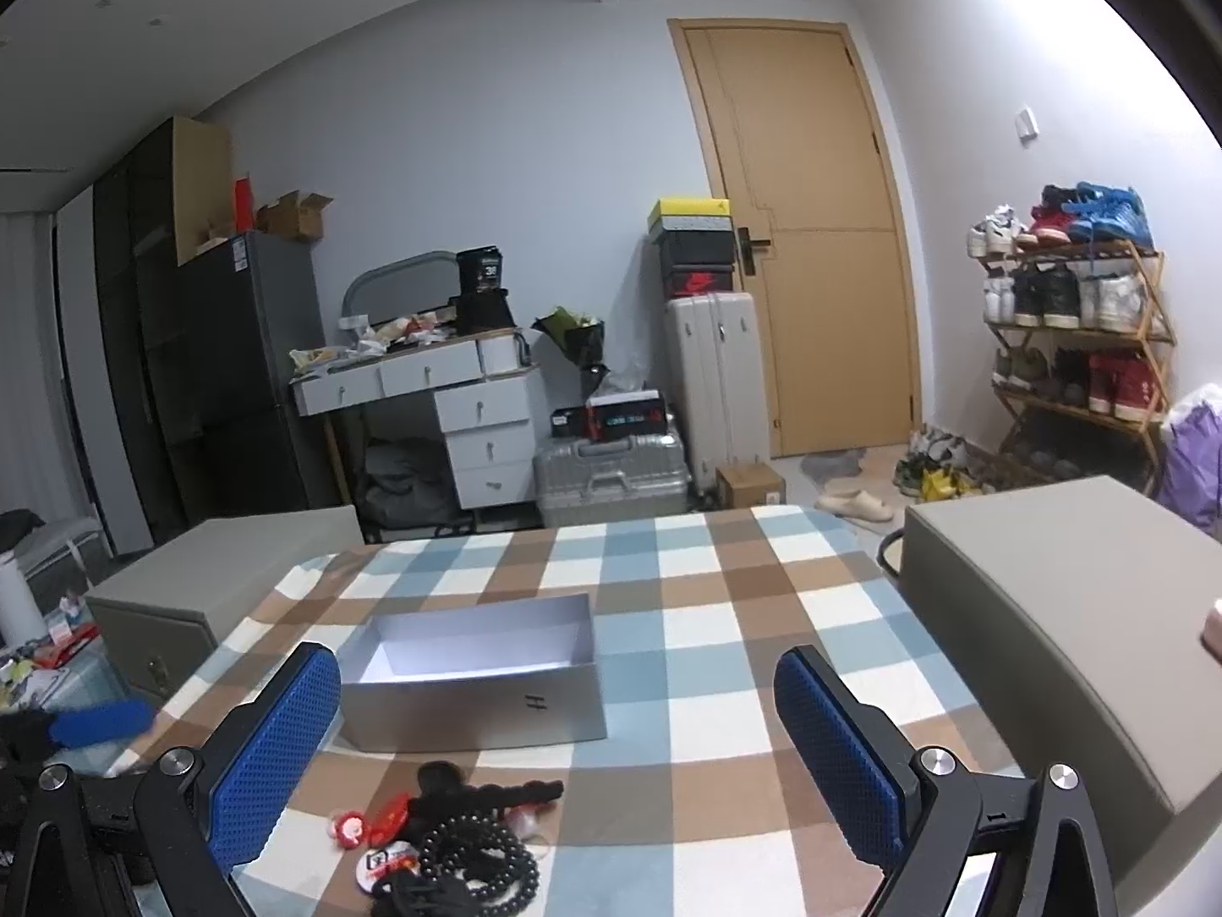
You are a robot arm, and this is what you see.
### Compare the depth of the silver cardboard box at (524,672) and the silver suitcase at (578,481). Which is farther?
The silver suitcase is further away.

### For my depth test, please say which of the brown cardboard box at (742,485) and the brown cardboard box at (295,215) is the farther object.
Probably the brown cardboard box at (295,215).

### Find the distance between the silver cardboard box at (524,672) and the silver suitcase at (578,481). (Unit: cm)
133.7 cm or so.

